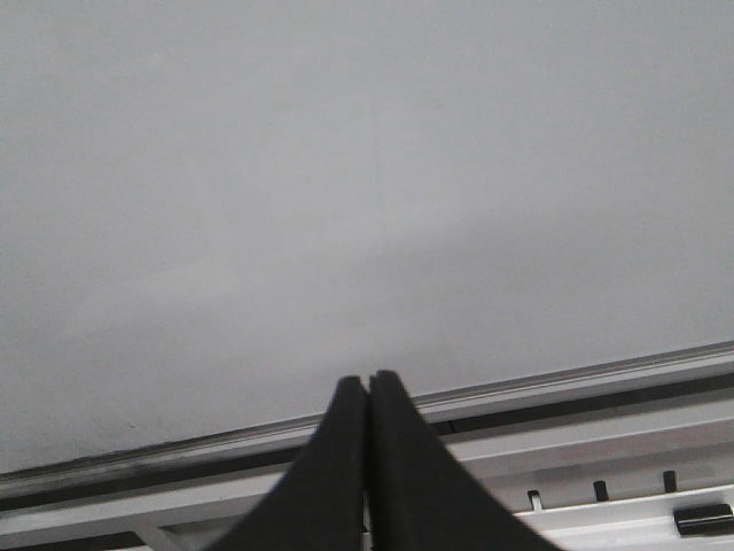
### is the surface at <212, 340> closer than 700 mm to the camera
yes

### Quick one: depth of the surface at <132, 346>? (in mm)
293 mm

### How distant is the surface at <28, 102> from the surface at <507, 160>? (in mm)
190 mm

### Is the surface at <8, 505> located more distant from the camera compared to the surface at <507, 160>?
yes

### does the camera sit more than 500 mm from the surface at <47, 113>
no

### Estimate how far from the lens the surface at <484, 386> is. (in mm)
296 mm

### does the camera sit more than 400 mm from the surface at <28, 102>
no

